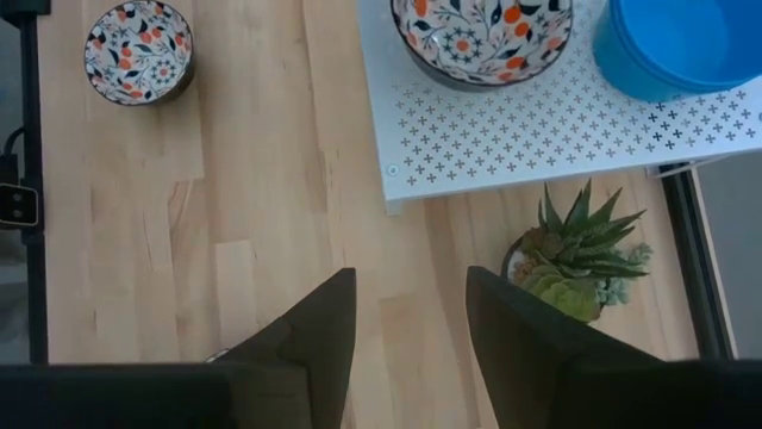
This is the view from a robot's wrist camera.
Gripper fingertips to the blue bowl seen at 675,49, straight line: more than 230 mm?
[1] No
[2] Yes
[2] Yes
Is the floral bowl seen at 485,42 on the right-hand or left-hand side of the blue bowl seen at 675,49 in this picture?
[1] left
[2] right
[1] left
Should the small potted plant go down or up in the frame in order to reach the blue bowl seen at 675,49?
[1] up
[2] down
[1] up
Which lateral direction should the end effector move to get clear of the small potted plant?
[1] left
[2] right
[1] left
